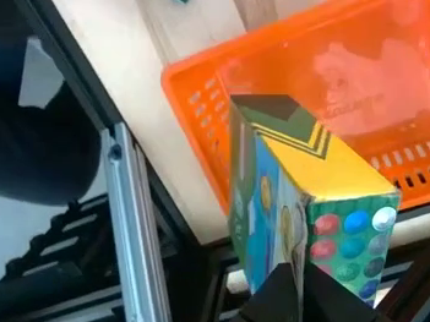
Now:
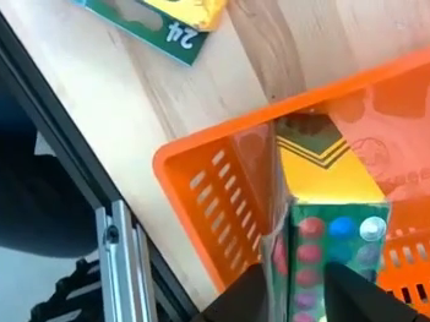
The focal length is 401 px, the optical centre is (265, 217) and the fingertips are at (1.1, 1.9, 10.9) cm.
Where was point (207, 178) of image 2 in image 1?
[202, 98]
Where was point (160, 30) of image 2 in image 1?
out of view
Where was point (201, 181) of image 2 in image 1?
[198, 99]
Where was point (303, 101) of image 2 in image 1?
[275, 34]
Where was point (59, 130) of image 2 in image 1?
[68, 56]
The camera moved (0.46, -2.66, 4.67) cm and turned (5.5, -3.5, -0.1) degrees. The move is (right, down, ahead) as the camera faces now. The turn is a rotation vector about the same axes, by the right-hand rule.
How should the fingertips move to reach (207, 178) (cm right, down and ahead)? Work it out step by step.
Same point in image 1: (202, 98)
Lens distortion: small
Corrected for the turn = (202, 98) rotated by (-5.5, 3.5, 0.1) degrees = (228, 139)
Shift in y = 139 - 178 = -39 px
Pixels from centre = 139 - 217 = -78 px
Depth = (focal length * move down - pixels from centre * move ahead) / shift = (401 * (-2.66) - (-78) * 4.67) / (-39) = (-1066.66 - (-364.26)) / (-39) = -702.4 / (-39) = 18.0 cm
Right of the camera = (x - centre x) * depth / focal length = (207 - 265) * 18.0 / 401 = -2.6 cm
Down from the camera = (y - centre y) * depth / focal length = (178 - 217) * 18.0 / 401 = -1.8 cm
Offset = (right, down, depth) - fingertips = (-2.6, -1.8, 18.0) - (1.1, 1.9, 10.9) = (-3.7, -3.7, 7.1) cm
Between the fingers? no
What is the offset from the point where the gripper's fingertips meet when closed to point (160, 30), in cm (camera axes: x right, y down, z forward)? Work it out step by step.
Same point in image 1: out of view, so can't triangulate
Estimated depth ≈ 17.8 cm
Right of the camera = (x - centre x) * depth / focal length = (160 - 265) * 17.8 / 401 = -4.7 cm
Down from the camera = (y - centre y) * depth / focal length = (30 - 217) * 17.8 / 401 = -8.3 cm
Offset = (right, down, depth) - fingertips = (-4.7, -8.3, 17.8) - (1.1, 1.9, 10.9) = (-5.8, -10.2, 6.9) cm
Between the fingers? no
